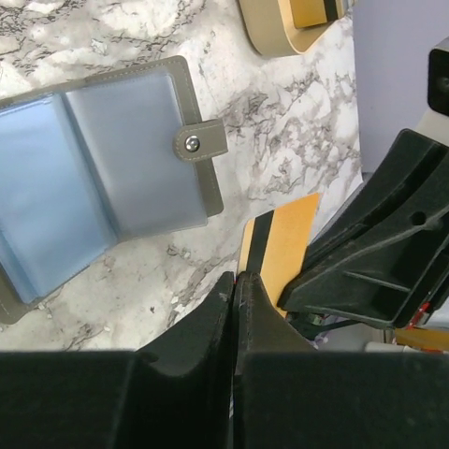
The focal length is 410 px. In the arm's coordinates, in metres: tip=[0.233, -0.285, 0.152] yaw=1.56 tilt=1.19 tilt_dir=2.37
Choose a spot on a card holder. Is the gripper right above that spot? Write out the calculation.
Card holder: pixel (65, 170)
Going straight down, the gripper lands at: (32, 248)
Error right in the picture ≈ 0.021 m
Error up in the picture ≈ 0.040 m
Picture right, in the arm's axes = (cos(yaw), sin(yaw)) = (cos(1.56), sin(1.56)) = (0.011, 1.000)
Picture up, in the arm's axes = (-sin(yaw), cos(yaw)) = (-1.000, 0.011)
Move = error right · picture right + error up · picture up = 0.021 · (0.011, 1.000) + 0.040 · (-1.000, 0.011) = (-0.040, 0.021) m
New position = tip + move = (0.233, -0.285) + (-0.040, 0.021) = (0.193, -0.264) m
Distance to move = √((-0.040)² + 0.021²) = 0.045 m
Lined up (within 0.02 m)? 0.045 ≥ 0.02, so no
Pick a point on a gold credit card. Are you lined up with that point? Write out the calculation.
Gold credit card: pixel (278, 231)
Going straight down, the gripper lands at: (32, 248)
Error right in the picture ≈ 0.017 m
Error up in the picture ≈ 0.016 m
Picture right, in the arm's axes = (cos(yaw), sin(yaw)) = (cos(1.56), sin(1.56)) = (0.011, 1.000)
Picture up, in the arm's axes = (-sin(yaw), cos(yaw)) = (-1.000, 0.011)
Move = error right · picture right + error up · picture up = 0.017 · (0.011, 1.000) + 0.016 · (-1.000, 0.011) = (-0.016, 0.017) m
New position = tip + move = (0.233, -0.285) + (-0.016, 0.017) = (0.217, -0.268) m
Distance to move = √((-0.016)² + 0.017²) = 0.023 m
Lined up (within 0.02 m)? 0.023 ≥ 0.02, so no
